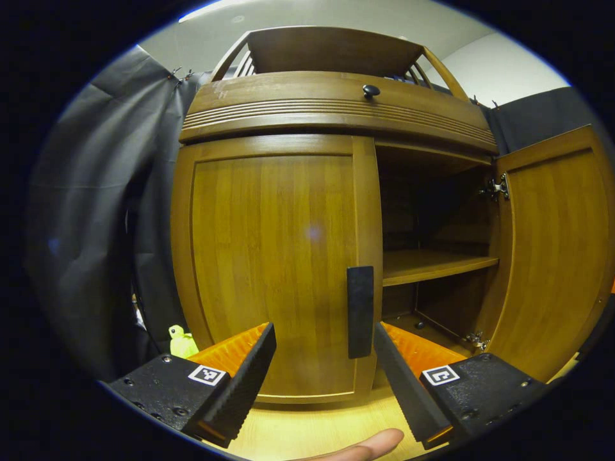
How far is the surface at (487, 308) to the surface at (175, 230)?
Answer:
The surface at (175, 230) lies at a distance from the surface at (487, 308) of about 573 millimeters.
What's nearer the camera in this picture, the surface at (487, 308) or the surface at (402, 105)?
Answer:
Between the surface at (487, 308) and the surface at (402, 105), the lens is nearest to the surface at (402, 105).
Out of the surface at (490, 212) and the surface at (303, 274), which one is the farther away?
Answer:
Checking the surface at (490, 212) against the surface at (303, 274), the farther from the camera turns out to be the surface at (490, 212).
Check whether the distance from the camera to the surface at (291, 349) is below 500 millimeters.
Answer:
Yes.
